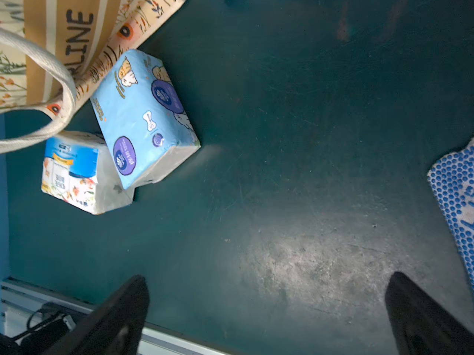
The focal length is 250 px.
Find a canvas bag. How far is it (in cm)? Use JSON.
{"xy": [25, 14], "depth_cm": 25.5}
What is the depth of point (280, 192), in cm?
28.1
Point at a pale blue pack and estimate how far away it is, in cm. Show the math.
Pixel: (143, 121)
Edge pixels: (102, 134), (179, 99)
Size in pixels = √((179 − 102)² + (134 − 99)²) = 85 px
Physical size ≈ 10.9 cm
Distance = focal length × physical size ÷ size in pixels = 250 × 10.9 ÷ 85 = 32.1 cm
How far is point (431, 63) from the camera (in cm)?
21.8
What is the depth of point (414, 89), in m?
0.224
